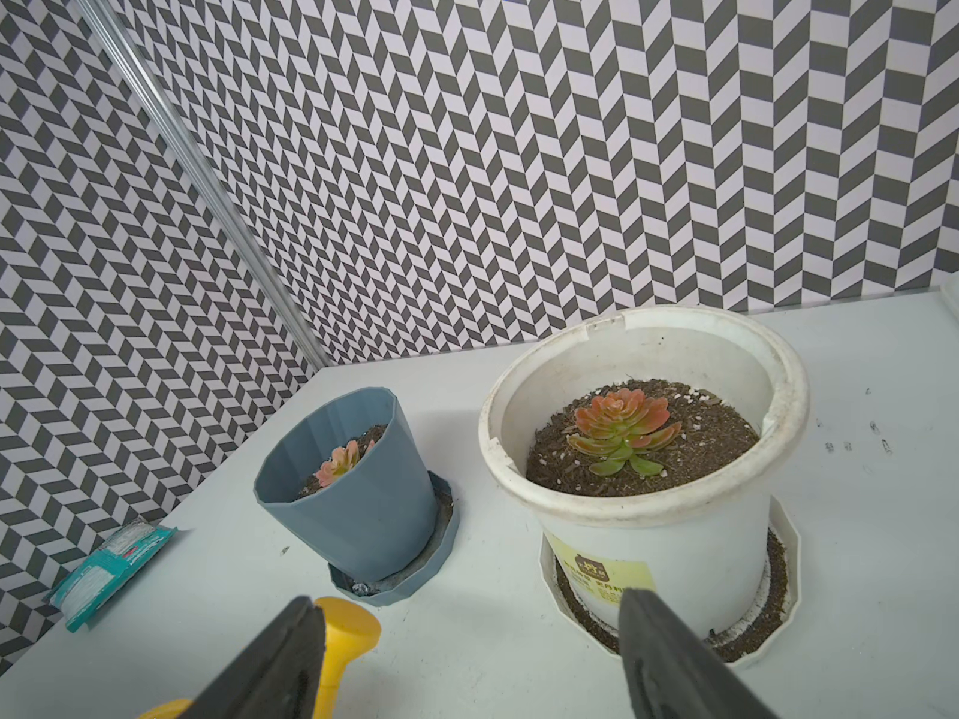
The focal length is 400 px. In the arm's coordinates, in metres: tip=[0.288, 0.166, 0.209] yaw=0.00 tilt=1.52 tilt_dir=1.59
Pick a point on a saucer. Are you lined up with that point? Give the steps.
Saucer: pixel (777, 597)
Spot straight below the gripper: below the image
Offset right in the image ≈ 0.132 m
Offset up in the image ≈ 0.088 m
Image right, in the arm's axes = (cos(yaw), sin(yaw)) = (cos(0.00), sin(0.00)) = (1.000, 0.000)
Image up, in the arm's axes = (-sin(yaw), cos(yaw)) = (0.000, 1.000)
Move = offset right * image right + offset up * image up = 0.132 * (1.000, 0.000) + 0.088 * (0.000, 1.000) = (0.132, 0.088) m
Target = tip + move = (0.288, 0.166) + (0.132, 0.088) = (0.420, 0.254) m
Length of the move = sqrt(0.132^2 + 0.088^2) = 0.159 m
Lined up (within 0.02 m)? 0.159 >= 0.02, so no
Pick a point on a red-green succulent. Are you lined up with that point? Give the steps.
Red-green succulent: pixel (622, 425)
Spot straight below the gripper: below the image
Offset right in the image ≈ 0.079 m
Offset up in the image ≈ 0.139 m
Image right, in the arm's axes = (cos(yaw), sin(yaw)) = (cos(0.00), sin(0.00)) = (1.000, 0.000)
Image up, in the arm's axes = (-sin(yaw), cos(yaw)) = (0.000, 1.000)
Move = offset right * image right + offset up * image up = 0.079 * (1.000, 0.000) + 0.139 * (0.000, 1.000) = (0.079, 0.139) m
Target = tip + move = (0.288, 0.166) + (0.079, 0.139) = (0.367, 0.305) m
Length of the move = sqrt(0.079^2 + 0.139^2) = 0.160 m
Lined up (within 0.02 m)? 0.160 >= 0.02, so no
